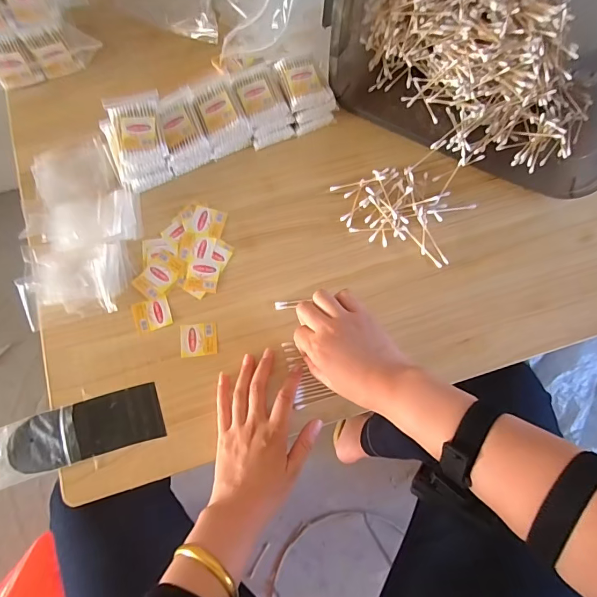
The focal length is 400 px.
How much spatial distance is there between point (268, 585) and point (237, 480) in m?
0.610

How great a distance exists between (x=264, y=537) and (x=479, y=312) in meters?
0.701

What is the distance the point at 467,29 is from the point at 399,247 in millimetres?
283

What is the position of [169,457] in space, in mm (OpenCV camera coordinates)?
(-144, 177, 452)

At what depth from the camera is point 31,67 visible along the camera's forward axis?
1.812ft

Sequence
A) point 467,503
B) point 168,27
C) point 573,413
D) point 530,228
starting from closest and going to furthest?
point 467,503 < point 530,228 < point 168,27 < point 573,413

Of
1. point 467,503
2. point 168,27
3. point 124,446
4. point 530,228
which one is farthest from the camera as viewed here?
point 168,27

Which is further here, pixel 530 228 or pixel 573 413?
pixel 573 413

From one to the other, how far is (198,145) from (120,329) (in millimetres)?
245

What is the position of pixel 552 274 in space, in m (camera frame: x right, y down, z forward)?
(0.315, -0.030, 0.500)

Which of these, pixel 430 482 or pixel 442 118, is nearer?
pixel 430 482

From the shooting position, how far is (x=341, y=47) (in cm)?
49.6

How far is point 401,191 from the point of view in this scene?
1.728 ft

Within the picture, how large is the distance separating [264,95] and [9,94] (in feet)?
1.219

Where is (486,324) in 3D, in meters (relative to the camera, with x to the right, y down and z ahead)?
(0.222, 0.031, 0.476)

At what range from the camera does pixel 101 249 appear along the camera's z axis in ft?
1.625

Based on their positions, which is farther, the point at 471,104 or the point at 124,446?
the point at 471,104

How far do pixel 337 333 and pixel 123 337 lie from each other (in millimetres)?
263

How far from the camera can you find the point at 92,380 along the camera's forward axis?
1.546ft

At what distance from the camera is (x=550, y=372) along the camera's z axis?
75.5 centimetres

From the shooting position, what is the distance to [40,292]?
49.7 cm

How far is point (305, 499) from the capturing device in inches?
35.24

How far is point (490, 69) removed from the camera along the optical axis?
0.530 metres
